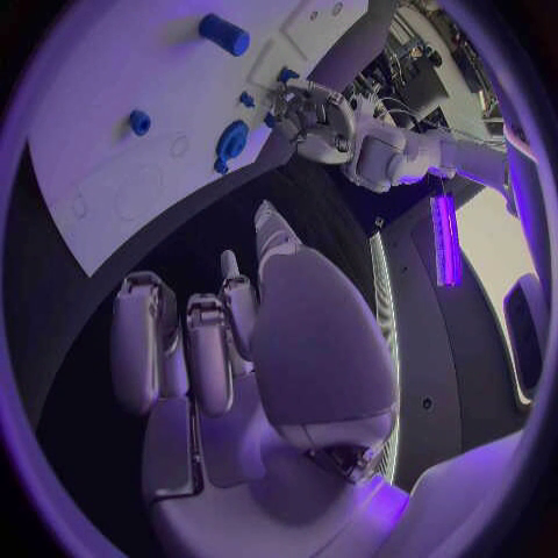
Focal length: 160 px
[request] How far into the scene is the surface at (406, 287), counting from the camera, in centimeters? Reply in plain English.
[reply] The camera is separated from the surface at (406, 287) by 143 cm.
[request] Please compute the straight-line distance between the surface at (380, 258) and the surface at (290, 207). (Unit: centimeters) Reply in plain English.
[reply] The surface at (290, 207) lies at a distance from the surface at (380, 258) of about 161 cm.
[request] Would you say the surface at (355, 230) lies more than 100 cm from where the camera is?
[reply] yes
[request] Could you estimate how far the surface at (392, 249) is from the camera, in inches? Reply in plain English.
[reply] The surface at (392, 249) is at a depth of 74 in.
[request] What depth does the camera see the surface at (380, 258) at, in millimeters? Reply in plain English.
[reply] The surface at (380, 258) appears at a camera distance of 1975 mm.
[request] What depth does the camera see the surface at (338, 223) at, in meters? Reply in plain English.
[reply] The camera sees the surface at (338, 223) at a depth of 1.74 m.
